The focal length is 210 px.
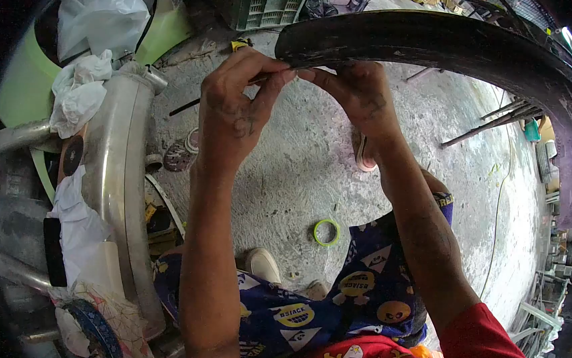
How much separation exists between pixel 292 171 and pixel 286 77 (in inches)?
20.50

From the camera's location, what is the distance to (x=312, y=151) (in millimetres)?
741

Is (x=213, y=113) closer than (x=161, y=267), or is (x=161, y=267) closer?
(x=213, y=113)

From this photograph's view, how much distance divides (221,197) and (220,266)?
7.6 cm

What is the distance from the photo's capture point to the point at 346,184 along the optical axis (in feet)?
2.416

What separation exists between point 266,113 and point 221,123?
0.047 metres

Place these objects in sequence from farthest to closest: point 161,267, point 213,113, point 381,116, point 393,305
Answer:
point 393,305 > point 161,267 > point 381,116 > point 213,113

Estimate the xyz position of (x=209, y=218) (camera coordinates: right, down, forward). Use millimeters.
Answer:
(-79, 39, 199)

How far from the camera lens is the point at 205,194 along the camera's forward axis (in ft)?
0.652

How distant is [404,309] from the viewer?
0.293 m

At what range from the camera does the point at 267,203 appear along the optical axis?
2.284 feet

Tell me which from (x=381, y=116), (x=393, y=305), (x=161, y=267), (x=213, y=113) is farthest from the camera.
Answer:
(x=393, y=305)

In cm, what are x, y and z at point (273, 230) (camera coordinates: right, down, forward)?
(-4.5, 17.5, 68.3)

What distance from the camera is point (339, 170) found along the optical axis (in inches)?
29.23

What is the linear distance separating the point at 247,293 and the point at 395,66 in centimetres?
120.4

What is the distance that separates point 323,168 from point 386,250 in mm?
448

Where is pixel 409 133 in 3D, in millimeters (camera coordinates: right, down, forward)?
(579, -227, 832)

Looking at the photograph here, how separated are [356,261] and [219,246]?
294 mm

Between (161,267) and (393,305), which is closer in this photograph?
(161,267)

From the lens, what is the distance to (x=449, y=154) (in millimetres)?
864

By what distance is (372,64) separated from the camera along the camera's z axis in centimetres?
17.9

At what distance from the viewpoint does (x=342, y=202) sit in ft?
2.363

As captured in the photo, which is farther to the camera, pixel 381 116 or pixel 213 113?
pixel 381 116
